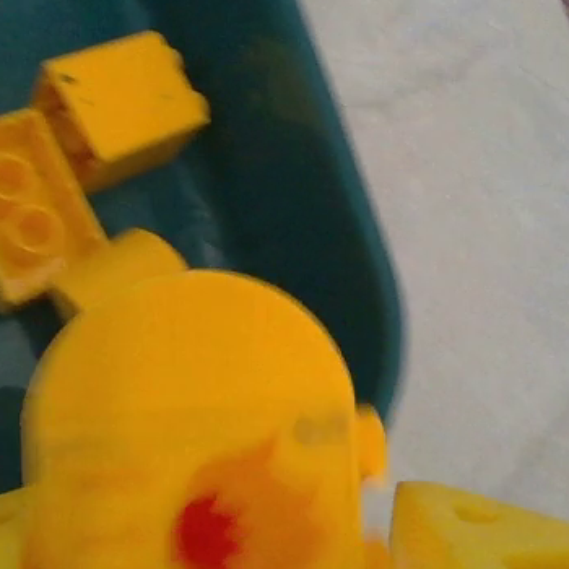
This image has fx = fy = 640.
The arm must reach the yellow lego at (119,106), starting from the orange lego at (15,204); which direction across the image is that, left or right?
Right

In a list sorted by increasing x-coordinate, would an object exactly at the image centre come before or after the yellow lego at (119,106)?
After

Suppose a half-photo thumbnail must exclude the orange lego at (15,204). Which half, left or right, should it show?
Right

